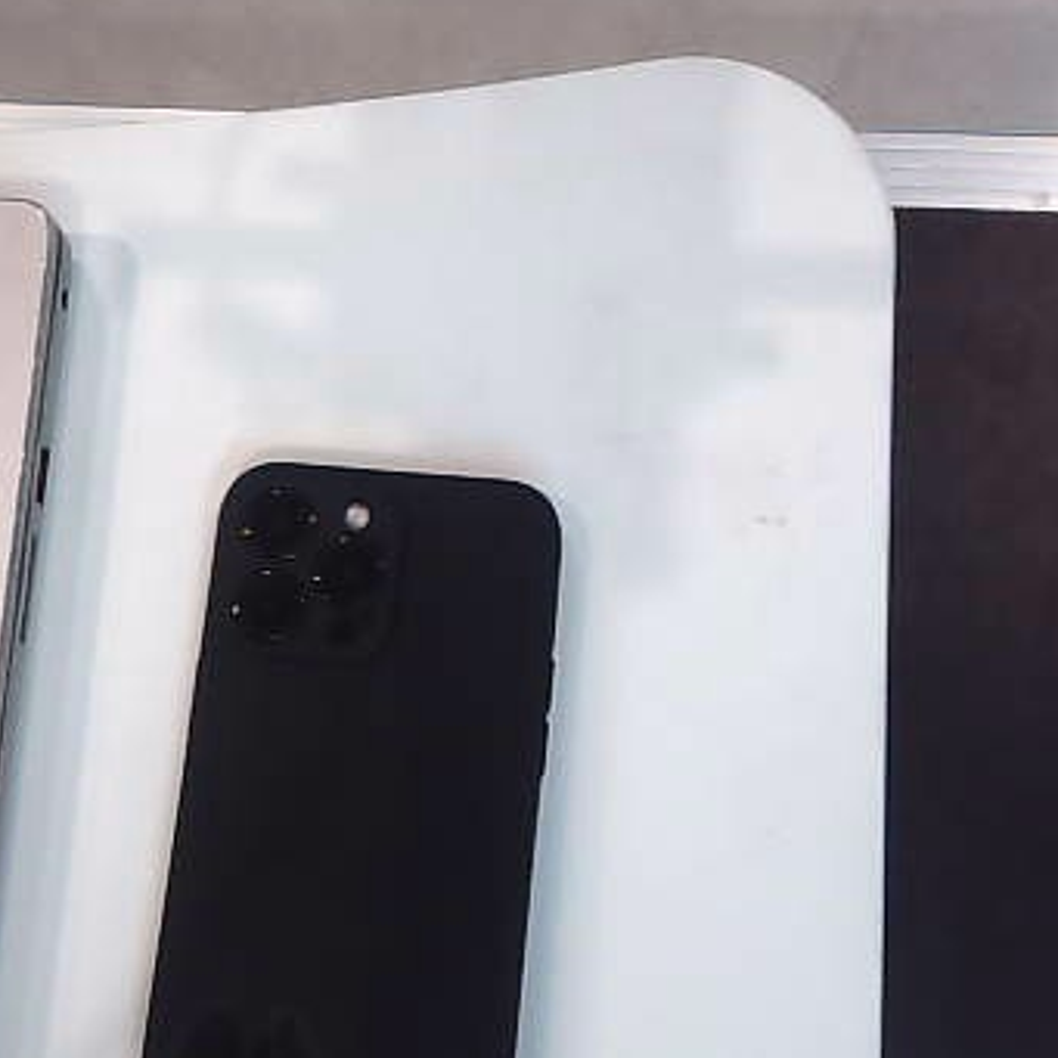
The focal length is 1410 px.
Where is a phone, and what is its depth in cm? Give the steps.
Location: (352, 860)
Edges: (174, 833), (530, 868)
Apparent size = sqrt((530 - 174)**2 + (868 - 833)**2) = 358 px
Physical size ~ 7.7 cm
Depth = focal length * physical size / apparent size = 1410 * 7.7 / 358 = 30.3 cm
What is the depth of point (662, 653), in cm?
31.5
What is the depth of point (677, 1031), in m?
0.300
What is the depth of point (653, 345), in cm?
32.9
